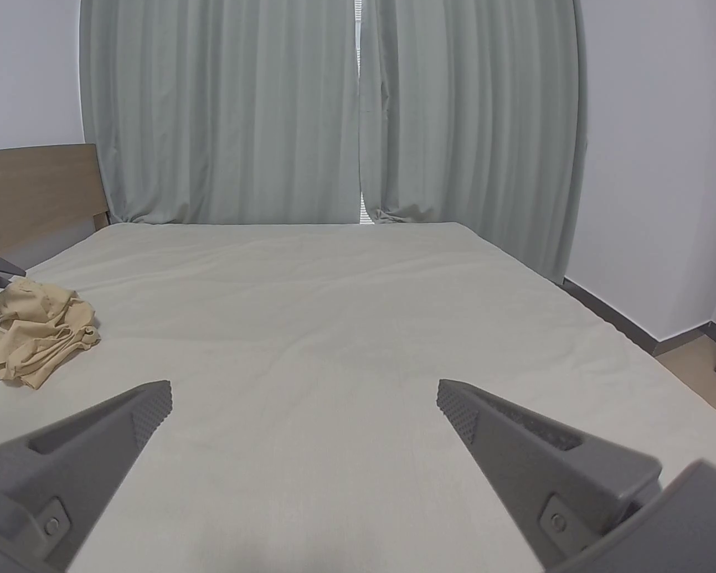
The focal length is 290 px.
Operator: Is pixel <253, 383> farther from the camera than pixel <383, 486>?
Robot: yep
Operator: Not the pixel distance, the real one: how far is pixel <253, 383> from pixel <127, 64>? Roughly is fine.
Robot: 1641 millimetres
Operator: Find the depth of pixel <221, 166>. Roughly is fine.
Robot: 1237 millimetres
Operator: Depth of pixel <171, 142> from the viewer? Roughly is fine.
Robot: 1135 millimetres
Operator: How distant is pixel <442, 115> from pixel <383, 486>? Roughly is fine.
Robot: 1463 millimetres
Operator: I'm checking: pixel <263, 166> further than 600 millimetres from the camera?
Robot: yep
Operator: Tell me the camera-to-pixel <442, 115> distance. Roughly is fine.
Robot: 1252 millimetres
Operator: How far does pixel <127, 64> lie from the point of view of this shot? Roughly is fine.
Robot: 870 millimetres
